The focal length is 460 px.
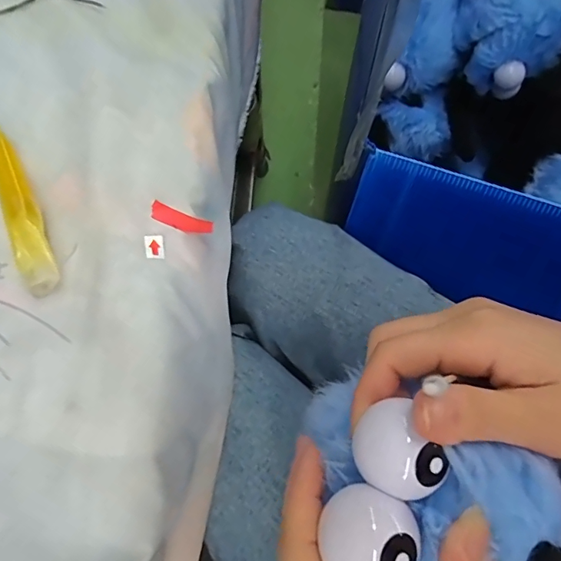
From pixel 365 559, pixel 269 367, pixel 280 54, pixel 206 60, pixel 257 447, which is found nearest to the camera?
pixel 365 559

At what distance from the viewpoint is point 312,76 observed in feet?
4.778

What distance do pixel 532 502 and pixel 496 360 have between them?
0.049m

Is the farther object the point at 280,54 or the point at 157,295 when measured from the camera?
the point at 280,54

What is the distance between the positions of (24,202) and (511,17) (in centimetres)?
55.6

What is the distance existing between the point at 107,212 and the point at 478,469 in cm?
19.1

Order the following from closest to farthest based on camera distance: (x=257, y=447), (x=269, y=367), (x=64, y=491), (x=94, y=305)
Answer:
(x=64, y=491), (x=94, y=305), (x=257, y=447), (x=269, y=367)

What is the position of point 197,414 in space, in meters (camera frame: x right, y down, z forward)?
(-0.042, 0.068, 0.234)

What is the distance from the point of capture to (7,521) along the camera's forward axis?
0.178 meters

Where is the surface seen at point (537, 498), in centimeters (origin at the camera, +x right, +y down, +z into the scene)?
(8.8, 7.4, 15.8)

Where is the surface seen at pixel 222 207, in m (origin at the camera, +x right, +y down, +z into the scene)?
(-0.034, -0.043, 0.269)

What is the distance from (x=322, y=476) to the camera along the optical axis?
0.608 feet

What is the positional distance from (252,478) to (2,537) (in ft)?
0.497

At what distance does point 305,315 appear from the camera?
32.2cm

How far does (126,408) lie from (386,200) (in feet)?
0.784

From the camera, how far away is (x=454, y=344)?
0.178m

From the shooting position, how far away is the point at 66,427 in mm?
188

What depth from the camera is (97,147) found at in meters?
0.230

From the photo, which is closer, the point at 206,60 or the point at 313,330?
the point at 206,60

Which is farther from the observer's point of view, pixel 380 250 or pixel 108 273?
pixel 380 250

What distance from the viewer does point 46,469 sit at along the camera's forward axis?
185mm

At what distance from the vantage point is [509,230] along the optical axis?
33.8 cm

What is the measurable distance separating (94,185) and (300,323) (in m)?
0.164
